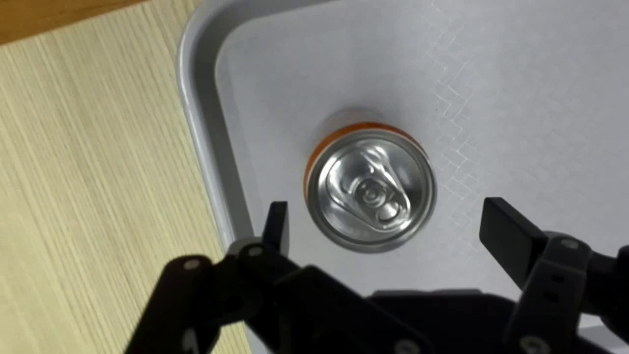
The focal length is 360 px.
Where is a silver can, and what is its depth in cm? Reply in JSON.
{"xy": [370, 181], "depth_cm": 14.8}
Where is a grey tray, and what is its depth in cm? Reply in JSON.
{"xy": [494, 76], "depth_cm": 23.4}
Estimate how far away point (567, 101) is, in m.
0.237
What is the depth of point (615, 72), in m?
0.231
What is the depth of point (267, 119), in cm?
24.6
